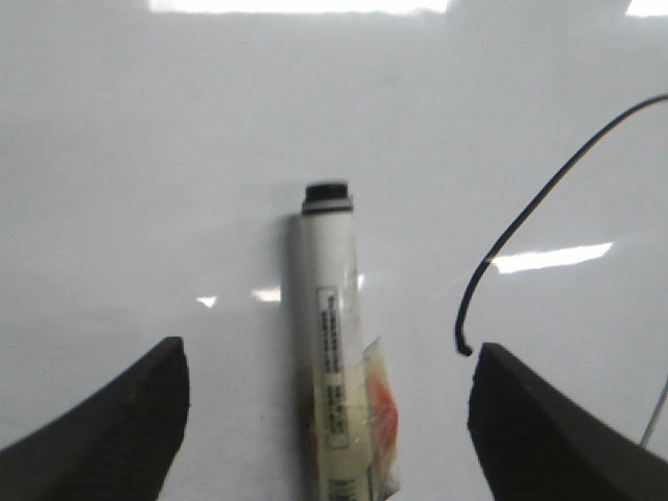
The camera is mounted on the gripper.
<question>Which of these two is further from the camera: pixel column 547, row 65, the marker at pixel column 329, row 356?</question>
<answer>pixel column 547, row 65</answer>
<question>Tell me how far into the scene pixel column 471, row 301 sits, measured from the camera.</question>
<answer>186 mm</answer>
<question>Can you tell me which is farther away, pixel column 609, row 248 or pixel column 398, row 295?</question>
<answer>pixel column 609, row 248</answer>
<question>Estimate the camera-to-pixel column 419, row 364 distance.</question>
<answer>178 mm</answer>
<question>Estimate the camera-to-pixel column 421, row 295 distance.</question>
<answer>179 mm</answer>
